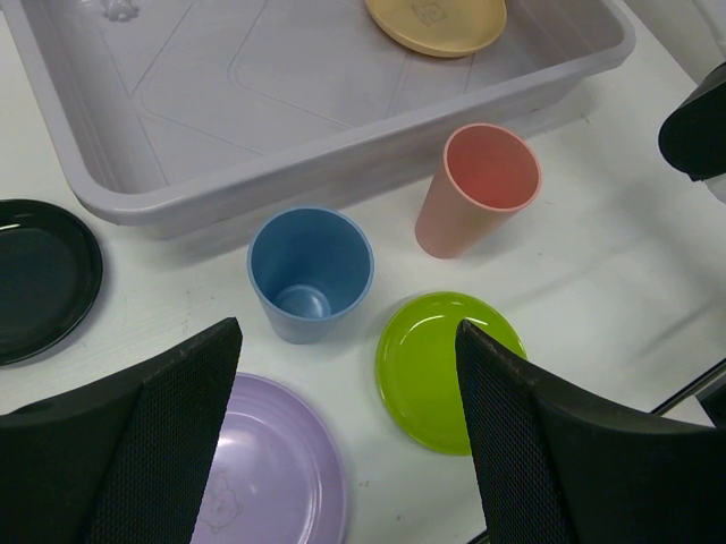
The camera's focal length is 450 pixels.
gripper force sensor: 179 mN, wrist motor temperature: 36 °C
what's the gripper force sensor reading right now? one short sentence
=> the gripper force sensor reads 179 mN.
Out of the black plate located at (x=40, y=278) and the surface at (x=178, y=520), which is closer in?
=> the surface at (x=178, y=520)
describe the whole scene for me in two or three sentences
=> a white surface holds a blue cup, a pinkish cup and green, purple and black plates. behind them is a big grey plastic tub with a yellowish plate in it. the dark fingers of a gripper reach in from the bottom of the view.
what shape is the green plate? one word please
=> round
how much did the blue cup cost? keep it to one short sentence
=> i can't tell what the blue cup cost from a photo.
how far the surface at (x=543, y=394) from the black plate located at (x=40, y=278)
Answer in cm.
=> 43.5 centimetres
